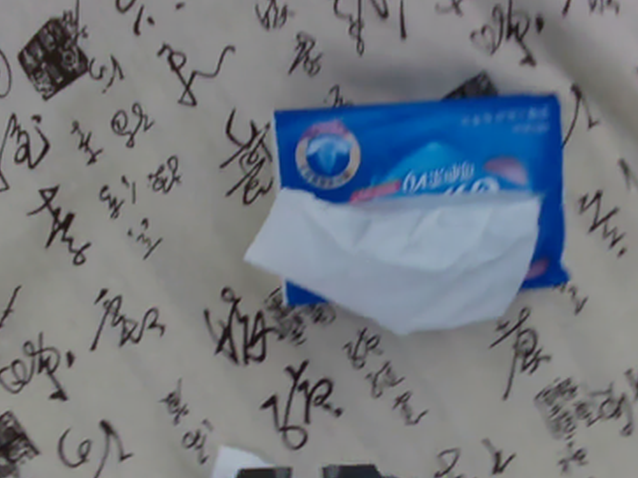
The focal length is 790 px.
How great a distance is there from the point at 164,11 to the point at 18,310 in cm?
17.0

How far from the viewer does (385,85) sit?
0.413m

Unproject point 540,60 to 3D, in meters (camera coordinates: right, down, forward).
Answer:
(0.114, -0.092, 0.417)

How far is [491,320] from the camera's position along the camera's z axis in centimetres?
41.9

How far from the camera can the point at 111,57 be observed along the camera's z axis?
1.334ft

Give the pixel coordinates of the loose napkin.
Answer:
(238, 466)

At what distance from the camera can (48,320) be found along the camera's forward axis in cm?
41.0

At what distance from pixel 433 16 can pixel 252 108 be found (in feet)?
0.339

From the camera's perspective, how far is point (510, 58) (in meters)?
0.416

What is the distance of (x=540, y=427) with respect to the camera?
0.419 meters

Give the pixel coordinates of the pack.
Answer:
(450, 144)

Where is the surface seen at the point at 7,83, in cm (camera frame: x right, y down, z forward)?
(-15.6, -7.8, 40.4)

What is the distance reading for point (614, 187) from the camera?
0.422 m

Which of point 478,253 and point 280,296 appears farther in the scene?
point 280,296

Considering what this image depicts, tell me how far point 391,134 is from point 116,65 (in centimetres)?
14.6

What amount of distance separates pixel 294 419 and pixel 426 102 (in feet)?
0.579

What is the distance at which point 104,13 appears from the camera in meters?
0.405
